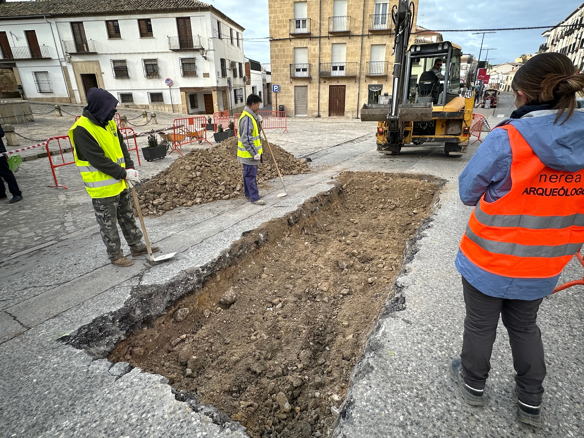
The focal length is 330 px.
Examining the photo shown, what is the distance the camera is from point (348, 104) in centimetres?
2628

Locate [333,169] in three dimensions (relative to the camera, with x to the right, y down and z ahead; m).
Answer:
(1.01, -1.21, 7.91)

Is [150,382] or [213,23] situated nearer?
[150,382]

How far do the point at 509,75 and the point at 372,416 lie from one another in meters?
96.0

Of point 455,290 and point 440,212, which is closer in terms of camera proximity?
point 455,290

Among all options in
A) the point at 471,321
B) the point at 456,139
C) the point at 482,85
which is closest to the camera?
the point at 471,321

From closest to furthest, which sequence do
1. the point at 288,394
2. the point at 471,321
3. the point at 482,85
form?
the point at 471,321 < the point at 288,394 < the point at 482,85

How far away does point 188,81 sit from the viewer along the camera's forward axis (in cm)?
2672

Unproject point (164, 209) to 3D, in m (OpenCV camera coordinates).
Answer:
(-2.11, -0.16, 5.39)

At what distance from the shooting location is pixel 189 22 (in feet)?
83.5

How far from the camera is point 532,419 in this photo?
171cm

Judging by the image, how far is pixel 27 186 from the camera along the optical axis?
277 inches

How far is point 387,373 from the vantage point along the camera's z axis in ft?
6.70

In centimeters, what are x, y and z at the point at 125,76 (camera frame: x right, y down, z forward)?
(-1353, -1158, 2648)

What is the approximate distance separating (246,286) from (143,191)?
324 centimetres

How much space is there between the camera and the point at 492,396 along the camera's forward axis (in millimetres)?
1895

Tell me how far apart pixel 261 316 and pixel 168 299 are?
0.87 metres

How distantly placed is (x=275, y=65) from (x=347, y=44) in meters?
5.84

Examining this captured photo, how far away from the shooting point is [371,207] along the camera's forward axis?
5.75 m

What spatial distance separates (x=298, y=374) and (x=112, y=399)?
46.9 inches

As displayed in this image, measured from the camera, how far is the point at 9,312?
9.20 ft

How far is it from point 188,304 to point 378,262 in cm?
215

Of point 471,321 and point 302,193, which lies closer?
point 471,321
